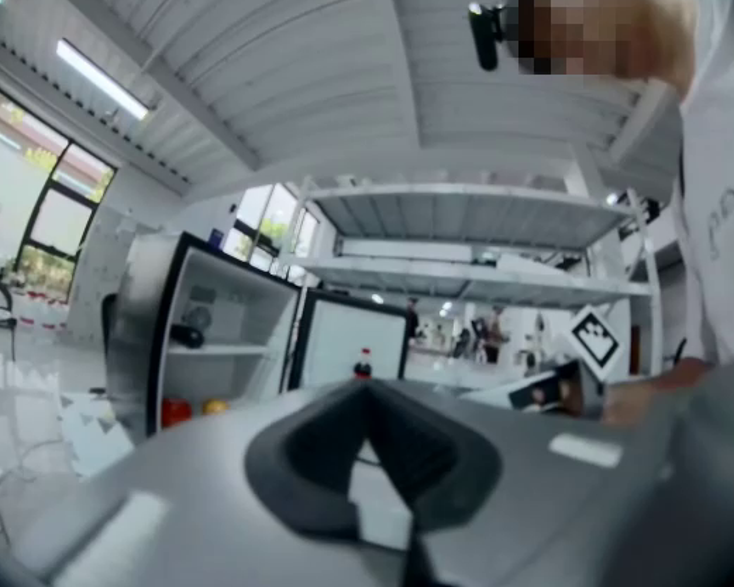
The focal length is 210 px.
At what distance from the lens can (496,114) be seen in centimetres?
122.9

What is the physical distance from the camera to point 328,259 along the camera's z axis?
39.79 inches

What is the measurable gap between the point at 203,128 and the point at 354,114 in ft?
5.100

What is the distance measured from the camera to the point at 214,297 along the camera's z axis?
1.883 feet

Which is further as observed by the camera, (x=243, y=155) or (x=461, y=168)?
(x=243, y=155)

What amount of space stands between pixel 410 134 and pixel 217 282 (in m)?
1.737

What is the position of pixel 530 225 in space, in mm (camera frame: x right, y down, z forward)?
(981, -386, 1052)

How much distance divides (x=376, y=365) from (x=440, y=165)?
5.757 feet

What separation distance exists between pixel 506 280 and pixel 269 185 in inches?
110.49

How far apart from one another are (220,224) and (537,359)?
488.2 cm

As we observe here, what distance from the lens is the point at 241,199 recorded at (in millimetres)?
3971

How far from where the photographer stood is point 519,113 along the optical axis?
114.7 centimetres

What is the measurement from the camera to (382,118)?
4.996ft

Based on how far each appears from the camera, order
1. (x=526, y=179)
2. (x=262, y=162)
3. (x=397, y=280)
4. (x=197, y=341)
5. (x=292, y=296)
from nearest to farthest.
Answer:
(x=197, y=341)
(x=292, y=296)
(x=397, y=280)
(x=262, y=162)
(x=526, y=179)

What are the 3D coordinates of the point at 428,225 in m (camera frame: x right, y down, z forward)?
(0.411, -0.443, 1.327)

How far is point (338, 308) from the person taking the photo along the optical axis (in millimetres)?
692

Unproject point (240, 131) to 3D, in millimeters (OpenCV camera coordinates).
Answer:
(-1403, -1762, 1736)

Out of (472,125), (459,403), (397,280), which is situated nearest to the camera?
(459,403)

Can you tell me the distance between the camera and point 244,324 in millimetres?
682

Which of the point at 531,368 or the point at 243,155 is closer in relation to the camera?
the point at 531,368

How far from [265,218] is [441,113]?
4.660 metres

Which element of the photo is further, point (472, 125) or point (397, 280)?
point (472, 125)

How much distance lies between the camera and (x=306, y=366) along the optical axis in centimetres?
62.7
